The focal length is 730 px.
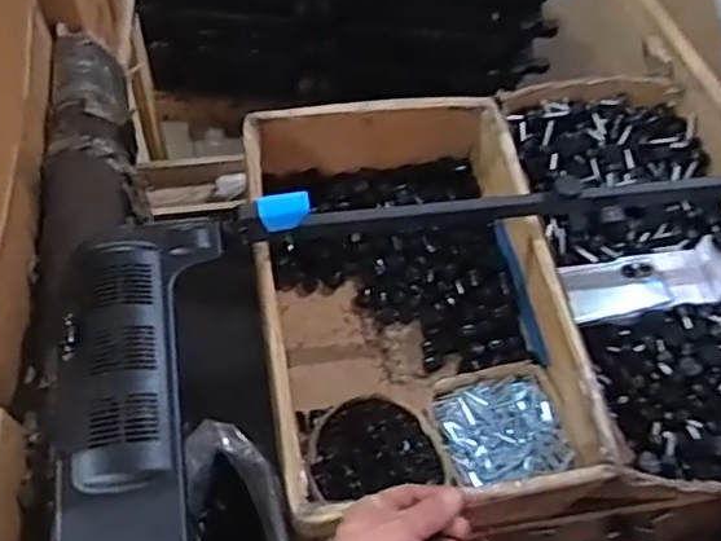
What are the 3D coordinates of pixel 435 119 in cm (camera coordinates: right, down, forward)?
(10.3, -20.8, 101.5)

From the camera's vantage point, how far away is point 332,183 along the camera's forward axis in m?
1.045

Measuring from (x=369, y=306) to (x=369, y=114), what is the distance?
26.0cm

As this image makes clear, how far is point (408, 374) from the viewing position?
0.970 metres

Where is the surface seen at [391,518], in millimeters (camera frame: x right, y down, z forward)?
(25, 199, 587)

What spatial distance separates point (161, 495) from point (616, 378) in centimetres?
56.3

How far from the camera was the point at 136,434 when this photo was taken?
0.672 meters

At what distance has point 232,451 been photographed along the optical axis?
755mm

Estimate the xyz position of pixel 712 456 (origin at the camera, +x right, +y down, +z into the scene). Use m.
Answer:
(0.409, 0.216, 0.867)

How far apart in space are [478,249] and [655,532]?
42.6cm

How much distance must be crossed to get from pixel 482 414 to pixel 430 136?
395 mm

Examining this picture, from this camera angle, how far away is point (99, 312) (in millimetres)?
722

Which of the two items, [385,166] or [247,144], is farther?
[385,166]

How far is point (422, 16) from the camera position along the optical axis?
5.512 feet

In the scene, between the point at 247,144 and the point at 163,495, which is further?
the point at 247,144

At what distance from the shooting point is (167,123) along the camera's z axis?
6.548 ft

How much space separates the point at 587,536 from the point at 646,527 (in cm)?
7.3

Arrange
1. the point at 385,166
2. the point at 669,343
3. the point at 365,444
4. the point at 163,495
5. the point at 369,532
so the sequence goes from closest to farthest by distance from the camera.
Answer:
the point at 369,532 < the point at 163,495 < the point at 365,444 < the point at 669,343 < the point at 385,166

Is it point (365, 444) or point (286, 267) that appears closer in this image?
point (365, 444)

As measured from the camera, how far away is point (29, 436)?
695 mm

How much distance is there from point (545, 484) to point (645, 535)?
30.4 cm

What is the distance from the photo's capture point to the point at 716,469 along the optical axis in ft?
2.855

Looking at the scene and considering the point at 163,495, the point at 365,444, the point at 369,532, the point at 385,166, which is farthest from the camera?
the point at 385,166
